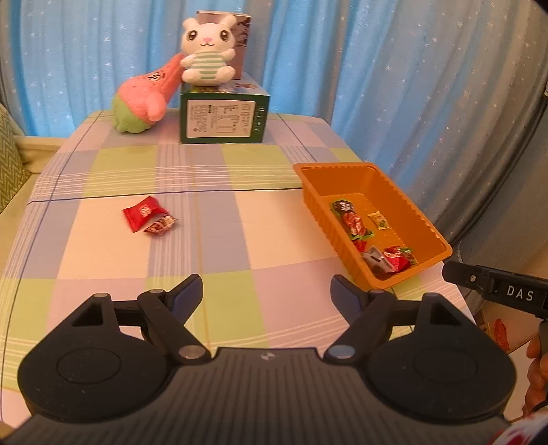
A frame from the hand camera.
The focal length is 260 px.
1. Determine whether the surface at (286, 171) is positioned farther from the camera than the surface at (418, 227).
yes
2. camera to the surface at (85, 88) distance pls
Reply in plain English.
Maybe 30.4 inches.
3. Is the surface at (441, 315) or the surface at (219, 226) the nearer one? Reply in plain English.
The surface at (441, 315) is the nearer one.
4. What's the depth to the surface at (170, 139)? Reply in plain English.
Roughly 22.1 inches.
